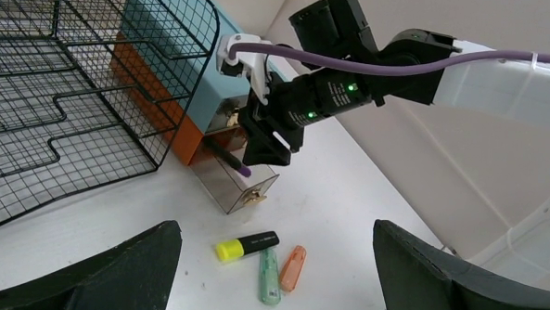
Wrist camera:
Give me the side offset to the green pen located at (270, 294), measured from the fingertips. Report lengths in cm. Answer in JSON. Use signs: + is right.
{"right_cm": -1.8}
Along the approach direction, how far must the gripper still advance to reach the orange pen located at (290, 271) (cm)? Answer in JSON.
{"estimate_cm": 16.1}
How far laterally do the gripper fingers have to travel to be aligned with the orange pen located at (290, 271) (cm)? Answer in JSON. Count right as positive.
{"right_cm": 1.0}
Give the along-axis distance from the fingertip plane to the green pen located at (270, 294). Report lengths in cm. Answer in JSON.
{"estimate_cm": 11.7}
